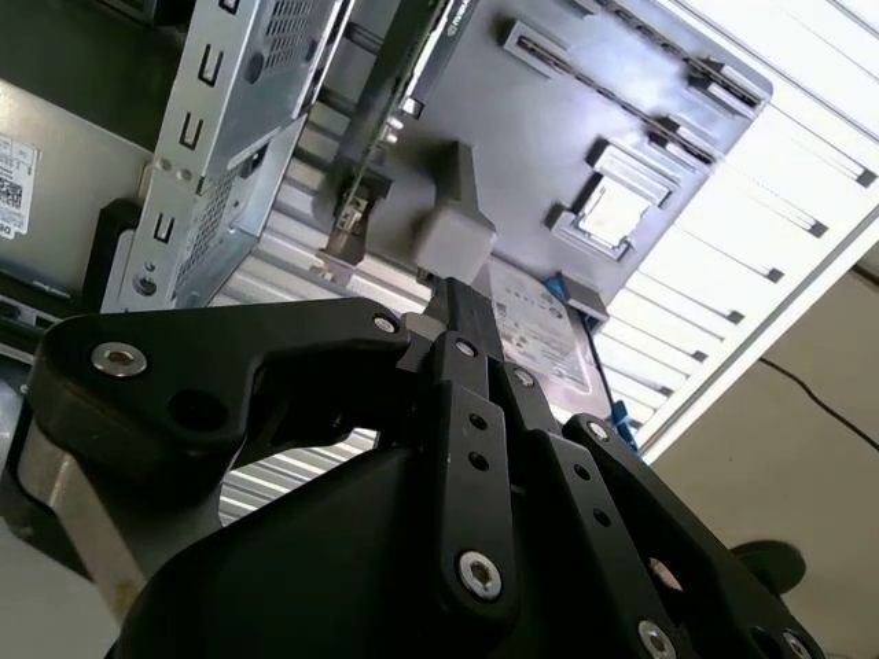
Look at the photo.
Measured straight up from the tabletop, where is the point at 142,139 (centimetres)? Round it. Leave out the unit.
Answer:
14
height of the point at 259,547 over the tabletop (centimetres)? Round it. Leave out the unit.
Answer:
30
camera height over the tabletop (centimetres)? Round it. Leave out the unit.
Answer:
34
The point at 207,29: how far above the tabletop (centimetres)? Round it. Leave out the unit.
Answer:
16
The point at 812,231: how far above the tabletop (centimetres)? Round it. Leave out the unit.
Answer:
0
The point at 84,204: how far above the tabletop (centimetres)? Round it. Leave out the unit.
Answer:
14
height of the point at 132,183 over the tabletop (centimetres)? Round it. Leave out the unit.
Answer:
14
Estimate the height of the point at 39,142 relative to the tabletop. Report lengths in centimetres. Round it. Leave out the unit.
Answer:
14
